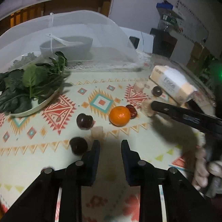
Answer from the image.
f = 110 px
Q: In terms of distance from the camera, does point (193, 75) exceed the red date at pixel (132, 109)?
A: yes
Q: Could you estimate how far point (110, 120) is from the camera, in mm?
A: 181 mm
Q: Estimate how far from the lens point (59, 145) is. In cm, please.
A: 14.6 cm
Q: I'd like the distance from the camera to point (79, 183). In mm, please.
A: 58 mm
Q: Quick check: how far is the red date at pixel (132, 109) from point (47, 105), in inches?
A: 6.9 in
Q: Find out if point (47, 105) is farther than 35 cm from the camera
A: no
